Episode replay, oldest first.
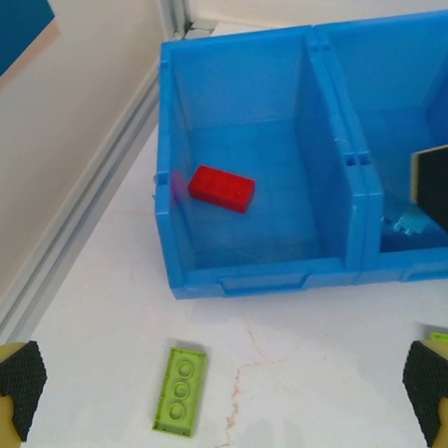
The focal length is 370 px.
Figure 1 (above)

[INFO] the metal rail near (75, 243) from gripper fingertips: 339 millimetres.
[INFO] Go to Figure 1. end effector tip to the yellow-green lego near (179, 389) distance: 233 millimetres.
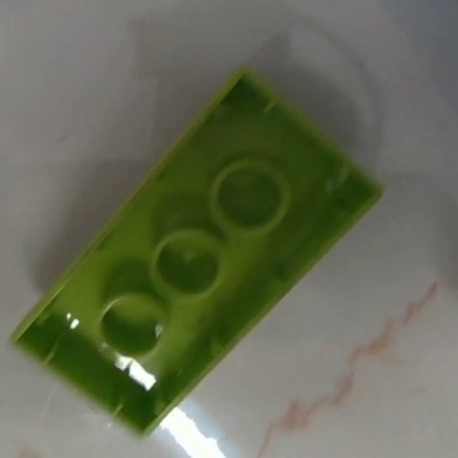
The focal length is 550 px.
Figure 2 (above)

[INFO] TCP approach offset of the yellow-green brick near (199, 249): 17 millimetres.
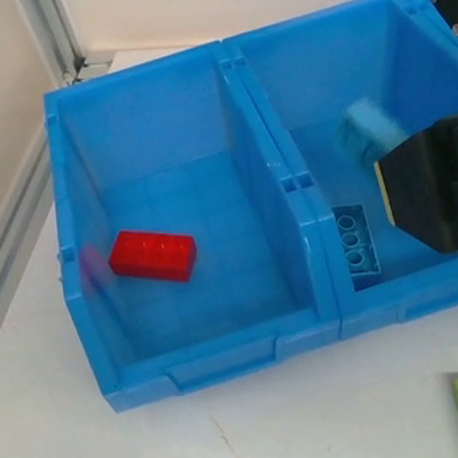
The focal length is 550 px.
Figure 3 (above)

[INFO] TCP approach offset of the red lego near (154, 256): 299 millimetres.
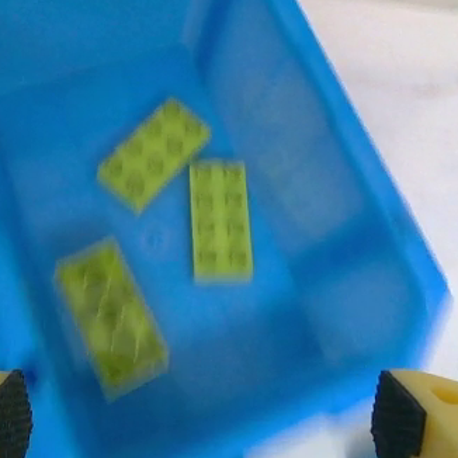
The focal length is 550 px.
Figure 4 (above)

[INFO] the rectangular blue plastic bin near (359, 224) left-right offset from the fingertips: 69 millimetres to the right.
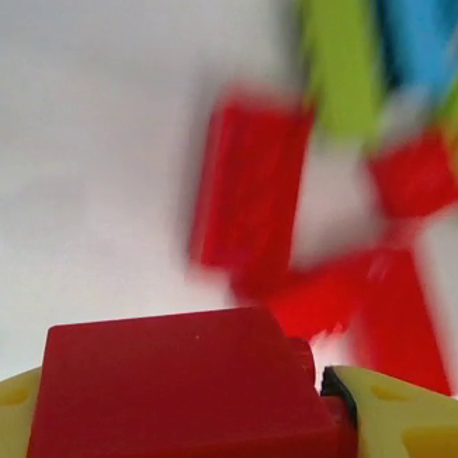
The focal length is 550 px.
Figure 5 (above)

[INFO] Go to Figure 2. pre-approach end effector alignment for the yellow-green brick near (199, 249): 0 millimetres to the left; 19 millimetres up.
